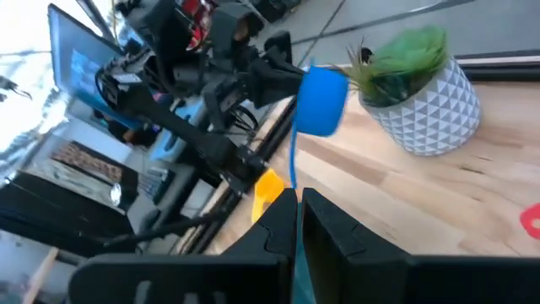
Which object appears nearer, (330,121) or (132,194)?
(330,121)

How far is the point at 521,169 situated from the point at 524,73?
0.15m

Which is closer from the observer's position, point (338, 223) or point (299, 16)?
point (338, 223)

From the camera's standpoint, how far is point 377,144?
52.3 cm

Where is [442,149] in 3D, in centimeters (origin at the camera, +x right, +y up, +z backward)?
(25.2, 0.8, -40.4)

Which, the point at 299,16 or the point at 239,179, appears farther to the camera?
the point at 299,16

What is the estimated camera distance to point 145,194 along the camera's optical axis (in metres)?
1.31

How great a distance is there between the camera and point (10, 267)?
10.172 feet

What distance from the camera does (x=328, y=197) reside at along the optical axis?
545 mm

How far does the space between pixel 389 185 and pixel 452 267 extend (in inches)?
17.96

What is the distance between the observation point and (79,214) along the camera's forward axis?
11.450 ft

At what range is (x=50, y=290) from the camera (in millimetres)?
2528

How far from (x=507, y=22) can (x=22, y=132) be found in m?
5.95

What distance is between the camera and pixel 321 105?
0.28 m

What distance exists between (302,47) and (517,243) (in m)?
3.91

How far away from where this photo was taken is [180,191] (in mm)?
1060

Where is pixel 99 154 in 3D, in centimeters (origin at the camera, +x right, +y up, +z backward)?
(-360.4, -0.5, -560.8)
